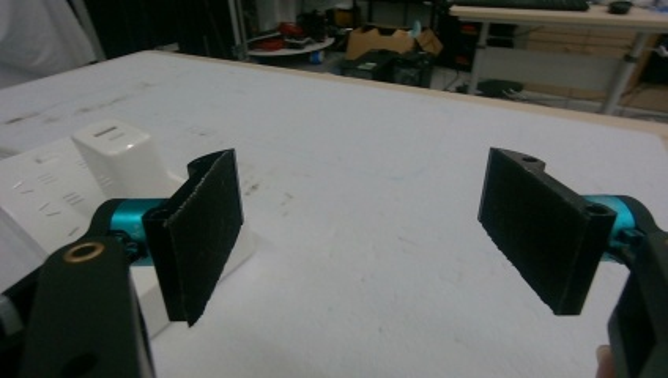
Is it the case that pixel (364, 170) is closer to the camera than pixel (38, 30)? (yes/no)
yes

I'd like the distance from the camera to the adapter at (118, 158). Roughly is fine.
180 mm

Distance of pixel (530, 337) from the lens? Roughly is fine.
171 mm

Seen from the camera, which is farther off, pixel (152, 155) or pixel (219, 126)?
pixel (219, 126)

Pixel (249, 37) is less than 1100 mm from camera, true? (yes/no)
no

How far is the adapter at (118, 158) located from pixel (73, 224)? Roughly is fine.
60 mm

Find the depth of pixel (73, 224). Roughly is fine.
202 mm

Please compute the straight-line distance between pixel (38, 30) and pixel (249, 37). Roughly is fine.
1572 mm

